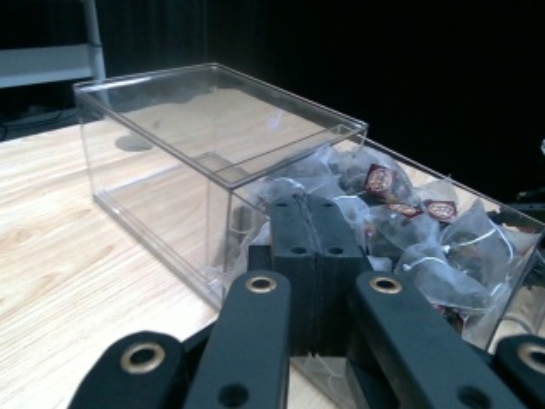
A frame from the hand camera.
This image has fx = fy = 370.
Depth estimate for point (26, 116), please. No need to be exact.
~173 cm
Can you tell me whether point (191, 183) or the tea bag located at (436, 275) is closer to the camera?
The tea bag located at (436, 275)
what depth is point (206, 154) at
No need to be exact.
~44 cm
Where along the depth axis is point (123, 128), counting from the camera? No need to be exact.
~26 cm
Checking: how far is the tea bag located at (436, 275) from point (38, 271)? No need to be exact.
~27 cm
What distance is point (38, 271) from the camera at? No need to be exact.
~27 cm
